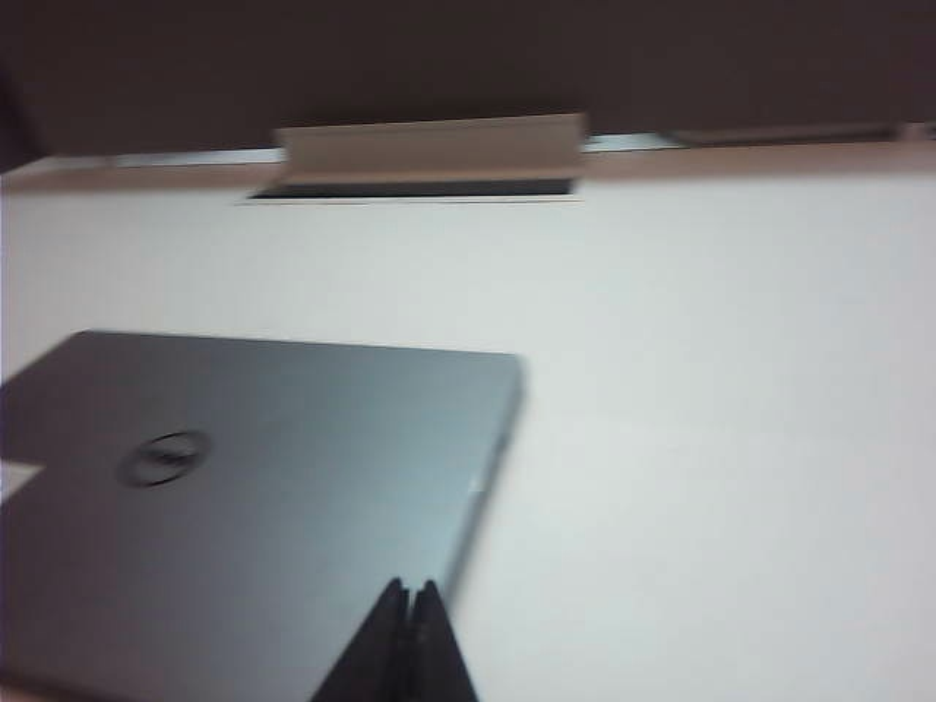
Query: How far forward is the laptop @ (220, 511), measured from the fingertips along where the gripper points?
Result: approximately 14.9 centimetres
Query: Say whether the arm needs to shift left or right to align with the laptop @ (220, 511).
Result: left
